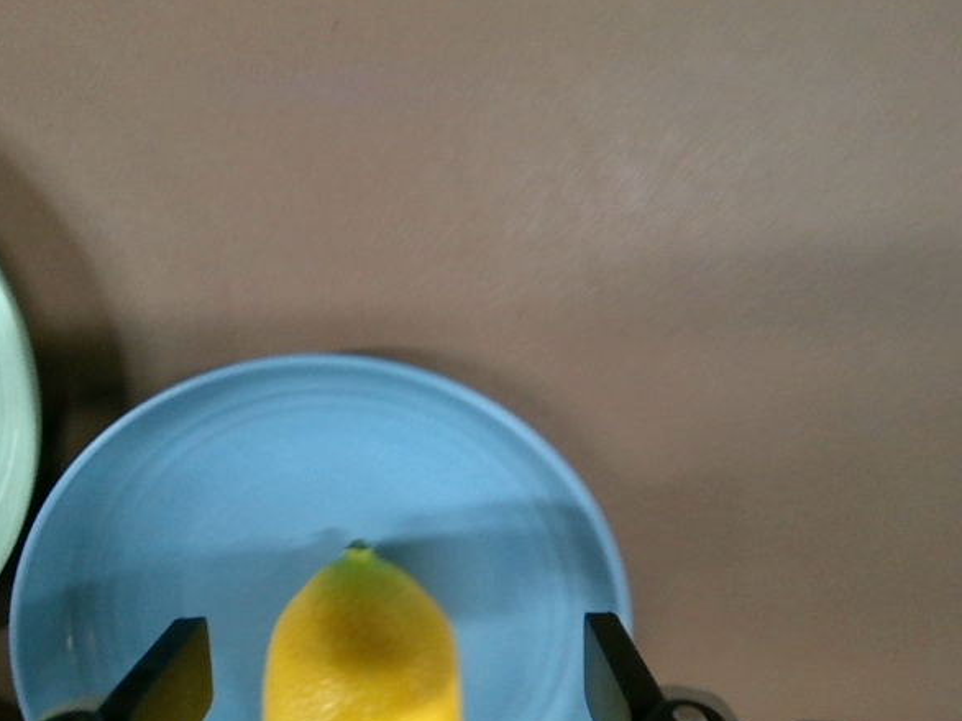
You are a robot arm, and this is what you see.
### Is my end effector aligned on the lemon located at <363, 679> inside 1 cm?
No

